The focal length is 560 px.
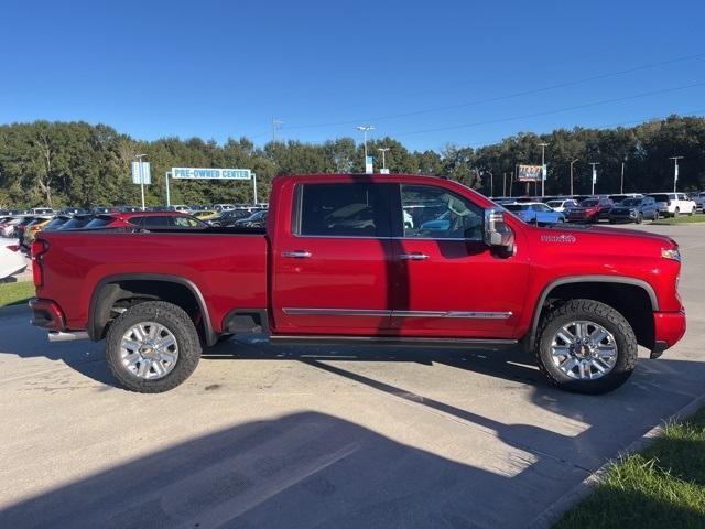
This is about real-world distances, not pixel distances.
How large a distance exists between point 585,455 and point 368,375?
2284 mm

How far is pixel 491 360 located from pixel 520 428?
6.09 feet

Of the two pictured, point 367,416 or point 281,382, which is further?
point 281,382

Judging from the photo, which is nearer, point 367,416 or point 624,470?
point 624,470

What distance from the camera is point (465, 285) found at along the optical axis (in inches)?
189

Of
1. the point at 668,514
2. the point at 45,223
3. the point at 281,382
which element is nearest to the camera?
the point at 668,514

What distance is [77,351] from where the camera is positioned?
6.70 meters

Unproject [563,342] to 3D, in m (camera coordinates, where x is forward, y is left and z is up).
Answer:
(4.93, -1.86, -0.68)

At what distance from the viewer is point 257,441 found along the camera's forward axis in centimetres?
407

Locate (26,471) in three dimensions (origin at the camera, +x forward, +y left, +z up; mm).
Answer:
(3664, 2128, -1350)

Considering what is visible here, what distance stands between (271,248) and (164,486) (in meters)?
2.16

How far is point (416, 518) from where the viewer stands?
3.06 metres

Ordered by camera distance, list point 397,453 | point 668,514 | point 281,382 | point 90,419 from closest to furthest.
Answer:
point 668,514
point 397,453
point 90,419
point 281,382

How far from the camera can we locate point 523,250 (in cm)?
477

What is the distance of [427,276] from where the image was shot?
15.7 ft

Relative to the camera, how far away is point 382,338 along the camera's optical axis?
500cm

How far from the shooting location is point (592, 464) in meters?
3.64

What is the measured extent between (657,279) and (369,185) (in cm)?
257

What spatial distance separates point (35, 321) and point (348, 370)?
9.84ft

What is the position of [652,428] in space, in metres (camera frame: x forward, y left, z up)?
(4.12, -2.21, -1.20)

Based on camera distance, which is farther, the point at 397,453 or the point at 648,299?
the point at 648,299

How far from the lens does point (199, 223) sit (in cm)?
1816

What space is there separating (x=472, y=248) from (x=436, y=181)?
0.69m
